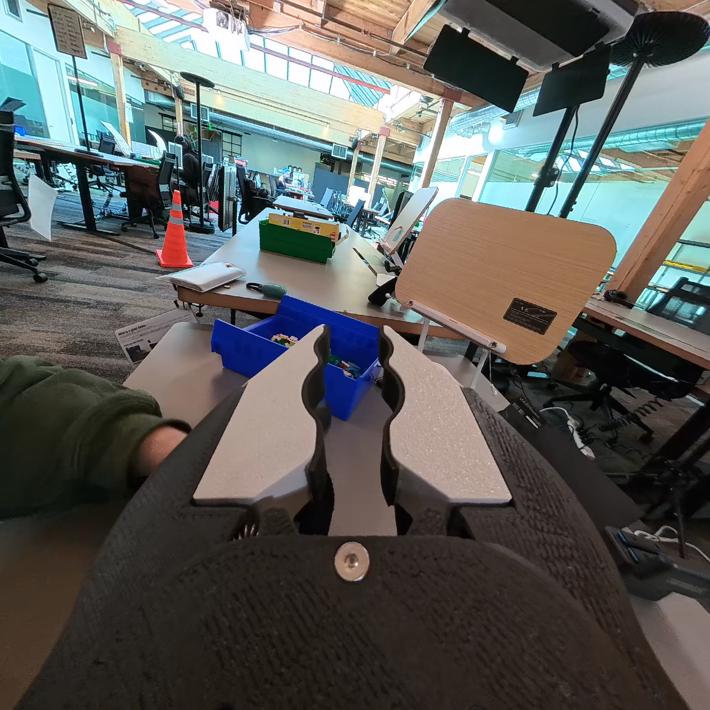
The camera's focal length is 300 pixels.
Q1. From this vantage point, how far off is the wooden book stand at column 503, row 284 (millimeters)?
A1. roughly 525 mm

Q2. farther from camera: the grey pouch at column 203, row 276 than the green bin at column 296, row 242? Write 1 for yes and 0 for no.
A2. 0

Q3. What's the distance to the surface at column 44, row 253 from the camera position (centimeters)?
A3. roughly 263.2 cm

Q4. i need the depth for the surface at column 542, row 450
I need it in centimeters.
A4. roughly 51.9 cm

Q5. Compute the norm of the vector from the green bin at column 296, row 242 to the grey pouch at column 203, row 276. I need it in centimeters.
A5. roughly 53.5 cm

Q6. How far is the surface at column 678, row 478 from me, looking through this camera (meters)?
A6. roughly 1.186 m

